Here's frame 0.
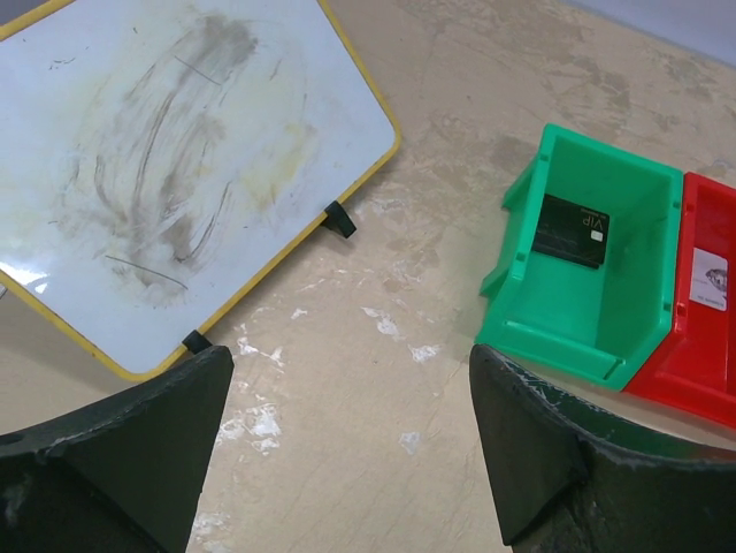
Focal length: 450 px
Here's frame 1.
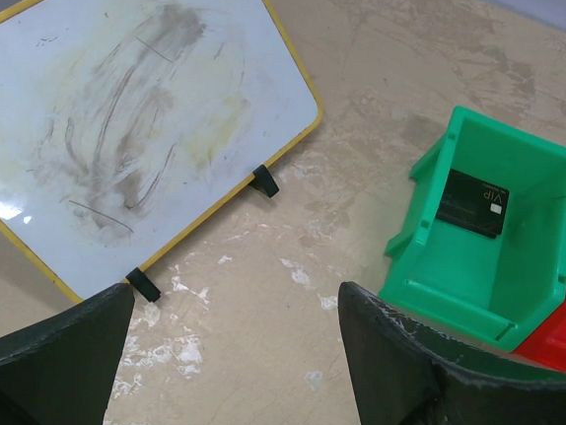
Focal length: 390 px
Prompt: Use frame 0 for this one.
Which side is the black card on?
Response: right

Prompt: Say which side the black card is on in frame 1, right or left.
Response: right

